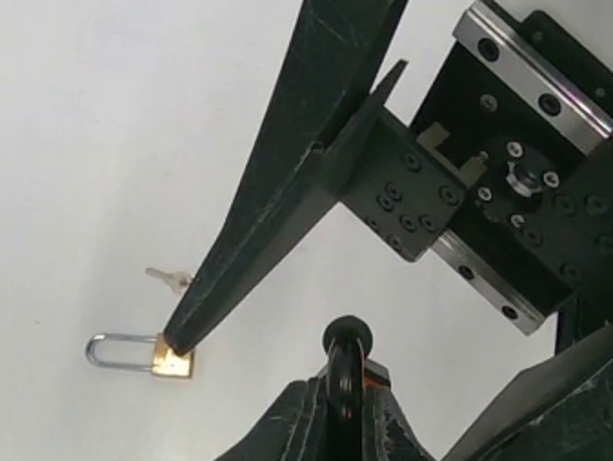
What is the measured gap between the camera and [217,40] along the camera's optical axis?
626mm

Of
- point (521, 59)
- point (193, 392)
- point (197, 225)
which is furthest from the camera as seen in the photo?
point (197, 225)

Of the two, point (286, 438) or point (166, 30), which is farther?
point (166, 30)

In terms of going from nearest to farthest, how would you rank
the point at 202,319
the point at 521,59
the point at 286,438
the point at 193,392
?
1. the point at 286,438
2. the point at 521,59
3. the point at 202,319
4. the point at 193,392

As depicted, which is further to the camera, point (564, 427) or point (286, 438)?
point (564, 427)

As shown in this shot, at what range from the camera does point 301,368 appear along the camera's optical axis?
516 millimetres

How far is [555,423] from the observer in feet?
0.580

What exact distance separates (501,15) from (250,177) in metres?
0.075

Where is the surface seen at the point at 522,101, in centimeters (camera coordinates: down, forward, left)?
(-3.3, 18.4, -5.6)

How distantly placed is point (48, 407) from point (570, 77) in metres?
0.430

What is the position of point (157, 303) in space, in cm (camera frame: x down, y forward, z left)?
(5.4, 52.8, 10.8)

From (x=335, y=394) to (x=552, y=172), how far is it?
93 millimetres

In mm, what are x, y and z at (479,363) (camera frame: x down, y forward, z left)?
(101, 529, -132)

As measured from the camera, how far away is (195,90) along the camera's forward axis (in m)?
0.604

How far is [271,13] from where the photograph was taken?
2.108 feet

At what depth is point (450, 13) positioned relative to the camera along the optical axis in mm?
662

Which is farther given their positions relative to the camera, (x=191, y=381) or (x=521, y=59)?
(x=191, y=381)

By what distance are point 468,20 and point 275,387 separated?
376 mm

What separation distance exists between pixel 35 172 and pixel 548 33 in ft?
1.546

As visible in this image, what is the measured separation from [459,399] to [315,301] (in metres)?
0.131

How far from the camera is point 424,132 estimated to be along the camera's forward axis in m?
0.209

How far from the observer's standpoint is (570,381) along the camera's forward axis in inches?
6.92

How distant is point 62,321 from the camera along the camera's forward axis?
1.695 feet
